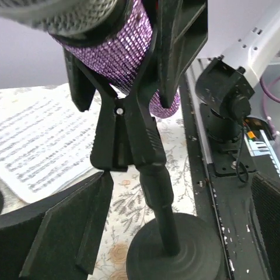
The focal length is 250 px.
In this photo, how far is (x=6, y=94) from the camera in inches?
27.09

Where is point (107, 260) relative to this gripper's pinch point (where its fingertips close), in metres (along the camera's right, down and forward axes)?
(-0.068, 0.146, 0.206)

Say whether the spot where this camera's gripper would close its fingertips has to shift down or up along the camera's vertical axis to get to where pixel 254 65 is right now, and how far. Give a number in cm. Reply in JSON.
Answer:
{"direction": "up", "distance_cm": 13.4}

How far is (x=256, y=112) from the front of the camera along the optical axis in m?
0.51

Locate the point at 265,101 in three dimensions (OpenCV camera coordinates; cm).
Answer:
(28.5, -8.7, 53.1)

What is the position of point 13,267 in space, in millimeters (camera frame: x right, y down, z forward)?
(-32, 33, 71)

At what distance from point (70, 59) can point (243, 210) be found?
12.93 inches

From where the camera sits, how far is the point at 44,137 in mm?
551

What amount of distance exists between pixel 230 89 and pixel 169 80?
9.87 inches

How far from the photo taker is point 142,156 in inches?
5.23

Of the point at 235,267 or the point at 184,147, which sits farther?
the point at 184,147

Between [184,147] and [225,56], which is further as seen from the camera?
[184,147]

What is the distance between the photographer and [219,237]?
1.147 ft

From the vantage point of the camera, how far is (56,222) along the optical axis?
0.09 meters

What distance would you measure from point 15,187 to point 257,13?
2.216ft

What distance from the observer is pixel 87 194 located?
0.12 metres

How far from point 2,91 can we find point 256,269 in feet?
2.29

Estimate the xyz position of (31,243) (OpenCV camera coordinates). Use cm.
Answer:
(-3.1, 3.0, 7.8)

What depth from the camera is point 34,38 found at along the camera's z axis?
2.240ft

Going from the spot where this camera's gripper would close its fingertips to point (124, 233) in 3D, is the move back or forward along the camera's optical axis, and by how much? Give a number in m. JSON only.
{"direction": "forward", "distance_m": 0.230}

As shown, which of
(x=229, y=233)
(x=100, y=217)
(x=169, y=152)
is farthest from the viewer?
(x=169, y=152)

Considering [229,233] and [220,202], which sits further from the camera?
[220,202]

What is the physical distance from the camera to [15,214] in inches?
3.58

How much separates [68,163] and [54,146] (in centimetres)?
5.9

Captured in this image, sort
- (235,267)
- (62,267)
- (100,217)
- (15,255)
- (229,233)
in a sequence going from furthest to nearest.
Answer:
(229,233) > (235,267) > (100,217) > (62,267) > (15,255)

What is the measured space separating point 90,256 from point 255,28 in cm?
38.6

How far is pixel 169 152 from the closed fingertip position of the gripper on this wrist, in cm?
33.0
